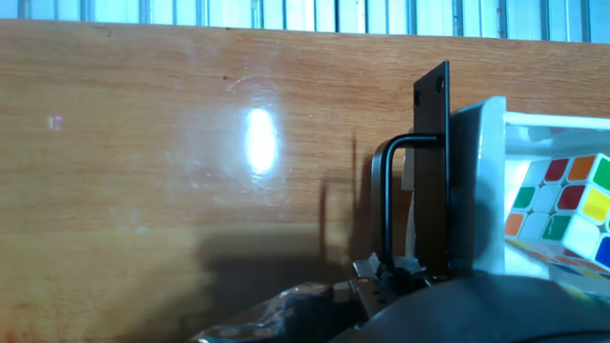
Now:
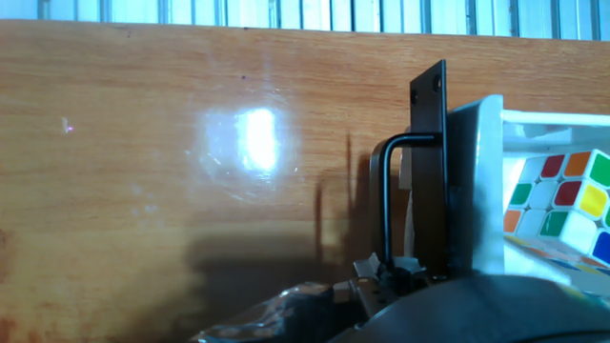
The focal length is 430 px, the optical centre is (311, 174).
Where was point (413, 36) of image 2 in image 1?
[398, 37]
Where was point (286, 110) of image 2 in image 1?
[267, 111]
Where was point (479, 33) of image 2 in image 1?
[466, 35]
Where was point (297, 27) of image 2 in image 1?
[280, 27]
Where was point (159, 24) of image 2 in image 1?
[140, 24]
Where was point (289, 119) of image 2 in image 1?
[271, 120]
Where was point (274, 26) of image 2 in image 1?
[256, 26]
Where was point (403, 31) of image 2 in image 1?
[388, 32]
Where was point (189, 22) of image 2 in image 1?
[170, 22]
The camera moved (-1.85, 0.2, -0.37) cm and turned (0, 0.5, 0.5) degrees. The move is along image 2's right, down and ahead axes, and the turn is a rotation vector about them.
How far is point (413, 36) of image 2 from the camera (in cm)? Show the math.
Same point in image 1: (398, 37)
Lens distortion: small
With the camera's turn undone = (398, 37) rotated by (0, -0.5, -0.5) degrees = (393, 36)
Parallax in x = 393 - 413 = -20 px
Pixels from centre = 393 - 311 = 82 px
Depth = (focal length × move right - pixels from centre × move ahead) / parallax = (430 × (-1.85) - 82 × (-0.37)) / (-20) = (-795.5 - (-30.34)) / (-20) = -765.16 / (-20) = 38.3 cm
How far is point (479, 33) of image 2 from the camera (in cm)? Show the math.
Same point in image 1: (466, 35)
Lens distortion: small
With the camera's turn undone = (466, 35) rotated by (0, -0.5, -0.5) degrees = (461, 34)
Parallax in x = 461 - 479 = -18 px
Pixels from centre = 461 - 311 = 150 px
Depth = (focal length × move right - pixels from centre × move ahead) / parallax = (430 × (-1.85) - 150 × (-0.37)) / (-18) = (-795.5 - (-55.5)) / (-18) = -740 / (-18) = 41.1 cm
